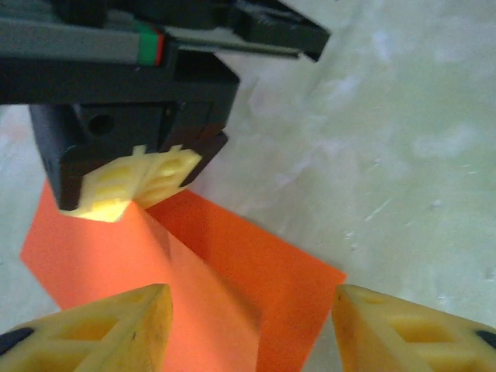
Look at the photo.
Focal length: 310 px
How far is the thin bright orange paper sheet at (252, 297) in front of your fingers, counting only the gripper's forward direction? Approximately 3 cm.
